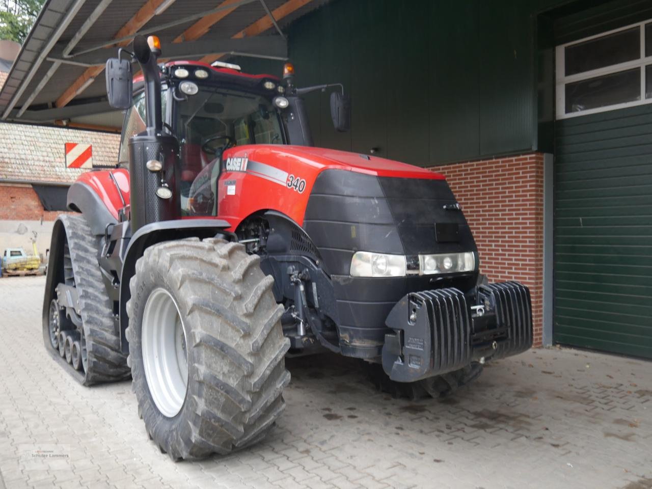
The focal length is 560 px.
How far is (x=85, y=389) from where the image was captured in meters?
5.21

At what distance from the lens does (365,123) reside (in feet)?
31.3

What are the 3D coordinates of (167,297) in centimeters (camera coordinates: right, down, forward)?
(-106, 36, 376)

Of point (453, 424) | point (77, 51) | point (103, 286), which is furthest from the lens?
point (77, 51)

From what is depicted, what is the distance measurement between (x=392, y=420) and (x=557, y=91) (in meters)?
5.09

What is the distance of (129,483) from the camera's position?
331 cm

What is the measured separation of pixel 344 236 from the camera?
11.5ft

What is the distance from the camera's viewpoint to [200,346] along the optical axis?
314 centimetres

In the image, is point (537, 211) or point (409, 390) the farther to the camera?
point (537, 211)

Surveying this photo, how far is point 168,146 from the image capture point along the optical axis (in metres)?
4.28

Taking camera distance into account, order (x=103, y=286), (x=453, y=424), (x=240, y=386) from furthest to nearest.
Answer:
(x=103, y=286)
(x=453, y=424)
(x=240, y=386)

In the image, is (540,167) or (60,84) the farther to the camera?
(60,84)

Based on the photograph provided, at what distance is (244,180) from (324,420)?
1.94 m

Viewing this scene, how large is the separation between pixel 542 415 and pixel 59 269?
5.25 meters

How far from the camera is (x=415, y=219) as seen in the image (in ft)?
11.9

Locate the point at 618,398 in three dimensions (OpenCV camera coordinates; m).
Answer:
(2.65, 1.39, 5.09)

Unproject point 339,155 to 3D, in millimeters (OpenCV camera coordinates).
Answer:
(97, -642, 4051)

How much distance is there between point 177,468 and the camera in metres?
3.50

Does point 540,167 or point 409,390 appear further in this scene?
point 540,167

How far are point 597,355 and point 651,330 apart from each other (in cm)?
69

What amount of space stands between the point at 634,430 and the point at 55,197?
21.7 metres

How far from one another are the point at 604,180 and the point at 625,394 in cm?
281

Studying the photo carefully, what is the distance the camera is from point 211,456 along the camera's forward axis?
361 centimetres
